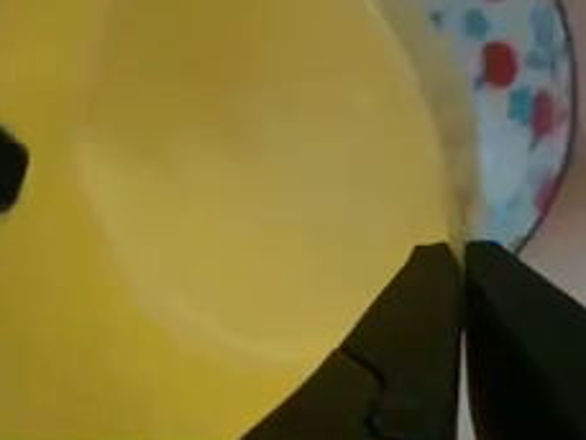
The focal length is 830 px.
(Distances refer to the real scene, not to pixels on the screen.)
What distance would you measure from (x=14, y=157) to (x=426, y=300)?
0.257ft

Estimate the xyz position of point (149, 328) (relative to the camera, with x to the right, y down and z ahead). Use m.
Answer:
(-0.029, 0.022, 0.177)

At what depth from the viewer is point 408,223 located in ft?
0.447

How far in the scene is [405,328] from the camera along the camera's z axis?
80 millimetres

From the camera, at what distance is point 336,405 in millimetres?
66

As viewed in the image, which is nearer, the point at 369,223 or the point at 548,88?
the point at 369,223

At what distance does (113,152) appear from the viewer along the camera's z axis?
173 millimetres

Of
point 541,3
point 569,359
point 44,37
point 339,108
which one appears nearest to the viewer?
point 569,359

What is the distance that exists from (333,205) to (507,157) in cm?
6.9

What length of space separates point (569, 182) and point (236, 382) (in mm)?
132

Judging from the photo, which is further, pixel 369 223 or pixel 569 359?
pixel 369 223

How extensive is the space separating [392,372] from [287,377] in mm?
91

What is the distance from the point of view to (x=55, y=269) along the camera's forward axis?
0.588 feet

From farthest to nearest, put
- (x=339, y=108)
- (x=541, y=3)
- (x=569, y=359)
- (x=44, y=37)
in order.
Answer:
(x=541, y=3) > (x=44, y=37) > (x=339, y=108) > (x=569, y=359)

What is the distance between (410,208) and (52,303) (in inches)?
3.25

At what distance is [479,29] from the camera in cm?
20.3

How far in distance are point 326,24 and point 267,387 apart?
7.0 centimetres

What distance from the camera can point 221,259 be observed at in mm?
166

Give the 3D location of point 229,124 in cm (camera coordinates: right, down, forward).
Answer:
(-1.1, -1.8, 15.6)

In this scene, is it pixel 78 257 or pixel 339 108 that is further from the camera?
pixel 78 257

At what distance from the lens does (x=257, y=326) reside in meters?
0.165

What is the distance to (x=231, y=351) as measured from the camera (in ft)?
0.553

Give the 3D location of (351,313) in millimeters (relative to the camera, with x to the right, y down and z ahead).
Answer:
(11, 16, 149)
